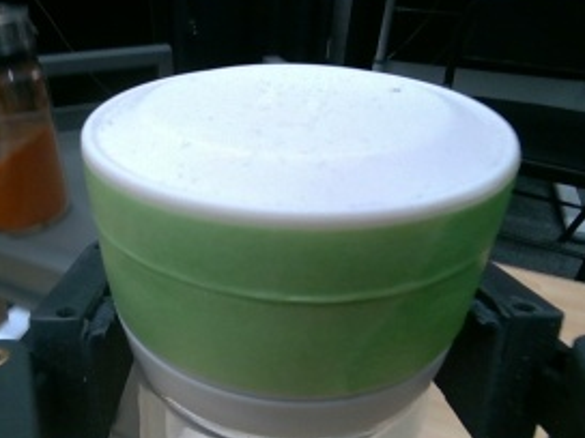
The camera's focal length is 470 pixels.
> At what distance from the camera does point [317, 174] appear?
5.1 cm
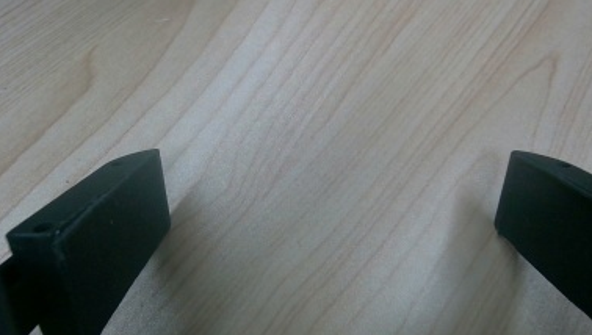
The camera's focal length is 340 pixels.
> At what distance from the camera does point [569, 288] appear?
7.0 cm
